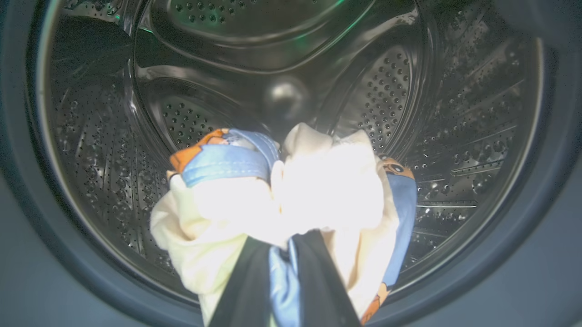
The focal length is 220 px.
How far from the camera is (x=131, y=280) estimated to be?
0.565ft

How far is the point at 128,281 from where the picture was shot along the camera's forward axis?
0.17 meters

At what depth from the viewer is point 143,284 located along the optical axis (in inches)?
6.97
